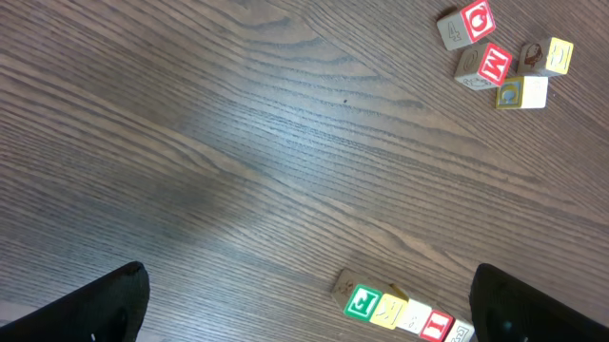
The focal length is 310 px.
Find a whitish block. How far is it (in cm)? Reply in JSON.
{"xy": [523, 90], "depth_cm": 29.1}
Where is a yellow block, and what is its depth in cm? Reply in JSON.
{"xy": [392, 305], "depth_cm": 28.1}
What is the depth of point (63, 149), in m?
0.21
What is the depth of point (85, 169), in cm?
22.1
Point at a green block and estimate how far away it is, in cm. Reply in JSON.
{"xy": [364, 299], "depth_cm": 27.2}
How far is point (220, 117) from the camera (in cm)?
24.3
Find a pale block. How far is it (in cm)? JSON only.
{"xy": [482, 67], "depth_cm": 27.3}
